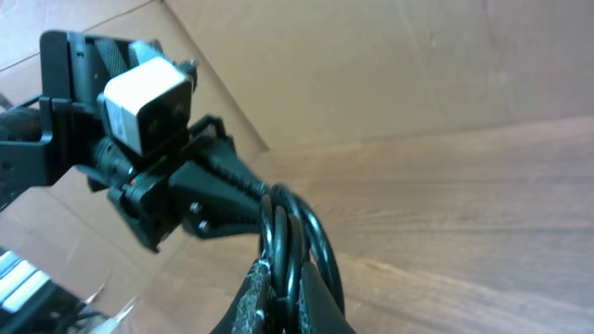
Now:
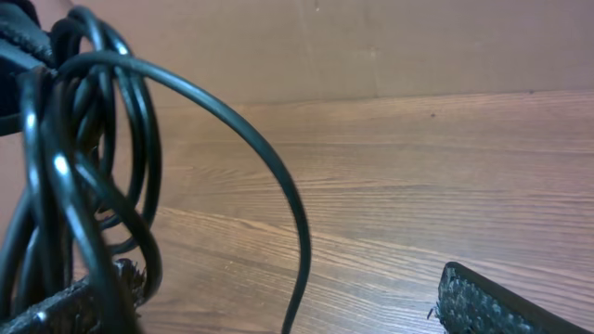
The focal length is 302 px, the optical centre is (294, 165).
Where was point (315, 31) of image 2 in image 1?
[431, 64]
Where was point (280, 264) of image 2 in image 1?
[413, 312]
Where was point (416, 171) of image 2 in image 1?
[581, 210]
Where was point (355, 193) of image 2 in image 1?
[497, 236]
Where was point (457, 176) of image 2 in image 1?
out of view
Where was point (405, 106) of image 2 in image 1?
[553, 130]
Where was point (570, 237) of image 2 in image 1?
out of view
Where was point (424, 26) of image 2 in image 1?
[574, 37]
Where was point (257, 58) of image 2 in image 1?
[371, 98]
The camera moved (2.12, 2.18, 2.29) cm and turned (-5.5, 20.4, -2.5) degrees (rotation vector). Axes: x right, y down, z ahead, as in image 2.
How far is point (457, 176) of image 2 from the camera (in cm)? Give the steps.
Match in image 1: out of view, so can't triangulate
Estimated depth ≈ 49.8 cm
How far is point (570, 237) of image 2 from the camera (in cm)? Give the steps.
Match in image 1: out of view, so can't triangulate
Estimated depth ≈ 38.6 cm
